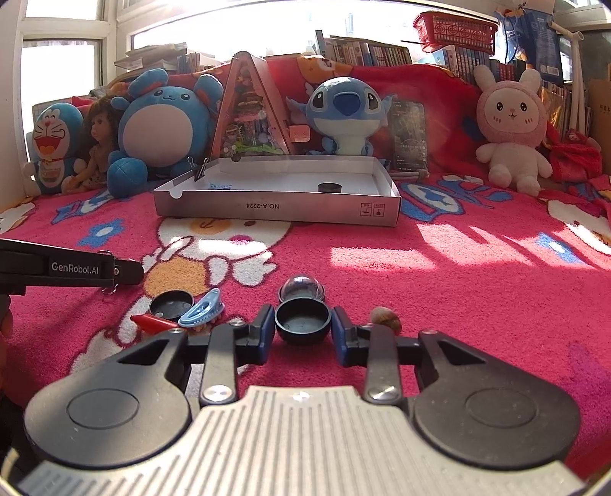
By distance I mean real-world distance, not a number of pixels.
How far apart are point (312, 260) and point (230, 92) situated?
0.397m

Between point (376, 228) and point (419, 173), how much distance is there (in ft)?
0.756

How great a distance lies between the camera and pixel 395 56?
1.803ft

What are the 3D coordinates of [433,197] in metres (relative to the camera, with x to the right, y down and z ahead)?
(0.193, -0.068, 0.386)

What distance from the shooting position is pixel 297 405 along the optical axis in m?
0.053

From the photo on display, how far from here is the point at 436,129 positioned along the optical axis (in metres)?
0.533

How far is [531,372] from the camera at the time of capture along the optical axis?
0.387ft

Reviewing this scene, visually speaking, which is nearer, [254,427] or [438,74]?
[254,427]

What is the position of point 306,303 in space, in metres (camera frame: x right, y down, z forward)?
(0.002, 0.033, 0.154)

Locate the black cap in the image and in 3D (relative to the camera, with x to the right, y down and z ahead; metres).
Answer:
(303, 322), at (0.000, 0.042, 0.149)

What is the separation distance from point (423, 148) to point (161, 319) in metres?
0.566

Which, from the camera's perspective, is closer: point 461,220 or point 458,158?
point 461,220

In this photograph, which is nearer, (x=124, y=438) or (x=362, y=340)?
(x=124, y=438)

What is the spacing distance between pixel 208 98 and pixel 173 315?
479 mm

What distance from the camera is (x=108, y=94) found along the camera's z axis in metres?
0.489

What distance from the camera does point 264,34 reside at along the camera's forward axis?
689 mm

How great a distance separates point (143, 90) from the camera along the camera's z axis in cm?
45.4

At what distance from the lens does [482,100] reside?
0.462 metres
